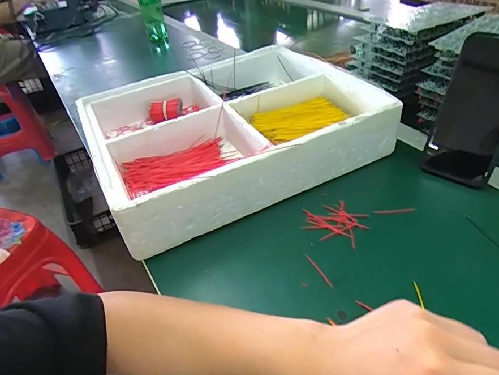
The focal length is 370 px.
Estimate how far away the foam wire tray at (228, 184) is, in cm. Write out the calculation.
Endpoints: (115, 221), (401, 101)
Real size ≈ 46.1 cm
Apparent size = √((401 - 115)² + (221 - 101)²) = 310 px
Distance from the camera = focal length · real size / apparent size = 370 · 46.1 / 310 = 55.0 cm
